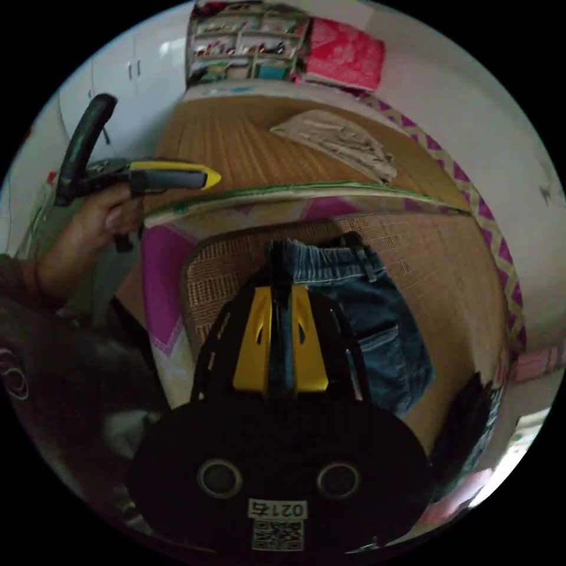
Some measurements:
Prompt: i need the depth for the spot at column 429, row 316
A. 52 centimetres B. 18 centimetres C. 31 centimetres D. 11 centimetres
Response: C. 31 centimetres

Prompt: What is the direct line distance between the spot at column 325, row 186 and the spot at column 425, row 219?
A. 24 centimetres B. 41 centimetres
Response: B. 41 centimetres

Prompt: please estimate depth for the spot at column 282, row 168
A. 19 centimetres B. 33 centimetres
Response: B. 33 centimetres

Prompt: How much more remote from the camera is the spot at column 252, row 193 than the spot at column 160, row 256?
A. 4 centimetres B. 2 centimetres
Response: A. 4 centimetres

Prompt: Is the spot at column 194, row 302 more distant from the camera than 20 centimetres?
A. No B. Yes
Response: B. Yes

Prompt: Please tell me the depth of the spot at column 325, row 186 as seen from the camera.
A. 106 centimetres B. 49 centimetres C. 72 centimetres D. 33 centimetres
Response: D. 33 centimetres

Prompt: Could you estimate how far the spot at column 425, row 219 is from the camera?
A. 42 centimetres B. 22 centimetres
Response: A. 42 centimetres

